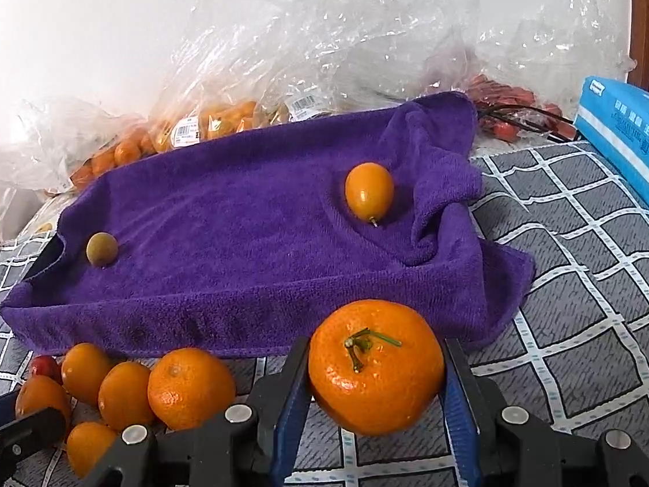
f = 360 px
Between the small oval orange fruit at (369, 191) and the grey checked cover at (630, 304), the one that lies farther from the camera is the small oval orange fruit.
The stemmed mandarin at (376, 367) measures 4 centimeters across.
Weighing the stemmed mandarin at (376, 367) against the purple towel-lined tray at (232, 223) for camera distance, the nearer is the stemmed mandarin.
